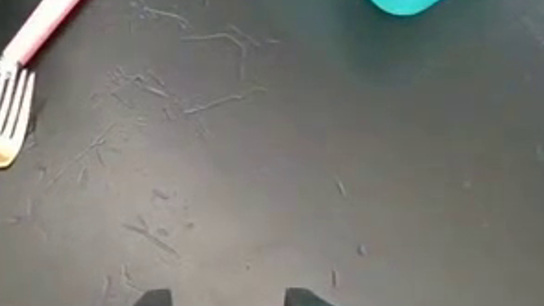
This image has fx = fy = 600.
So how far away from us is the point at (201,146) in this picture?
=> Roughly 0.30 metres from the viewpoint.
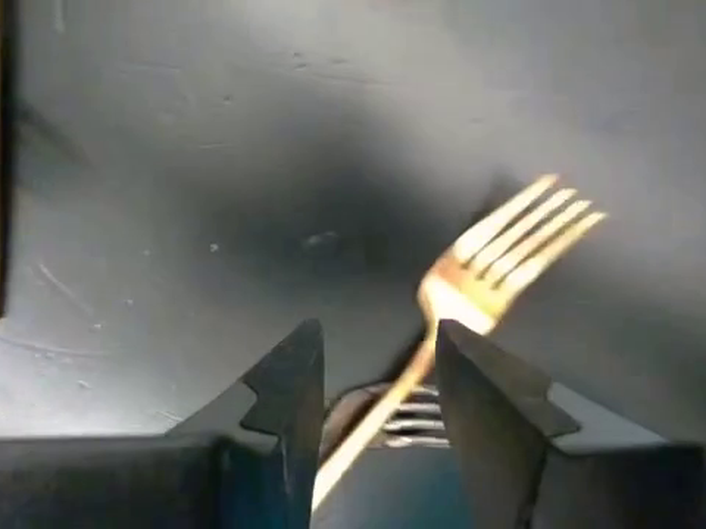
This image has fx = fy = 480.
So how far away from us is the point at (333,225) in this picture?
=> Roughly 0.14 metres from the viewpoint.
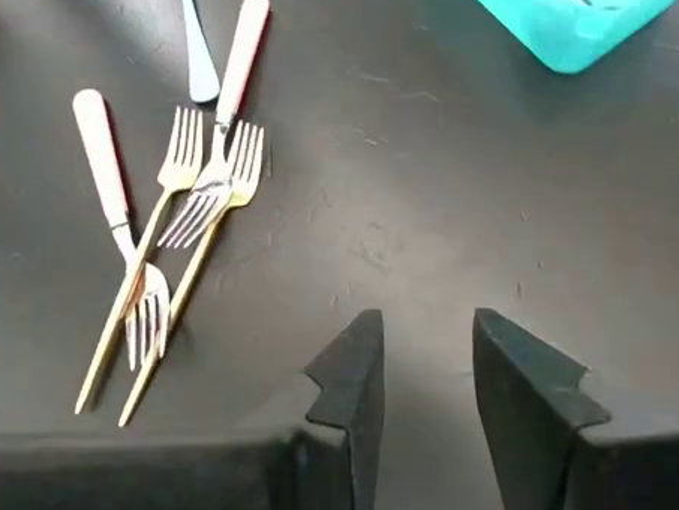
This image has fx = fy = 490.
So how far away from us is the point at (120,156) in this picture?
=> Roughly 0.33 metres from the viewpoint.
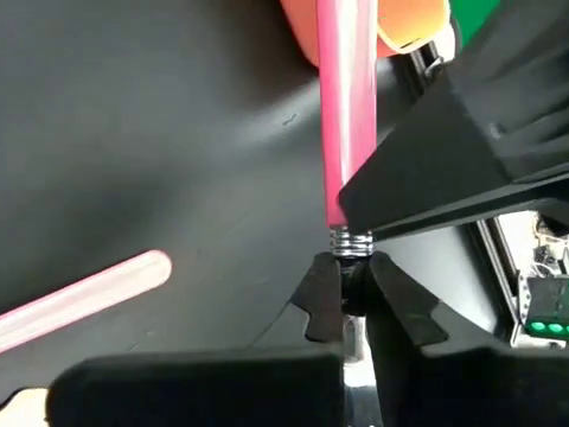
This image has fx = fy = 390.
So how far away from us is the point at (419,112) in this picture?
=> Roughly 0.09 metres from the viewpoint.
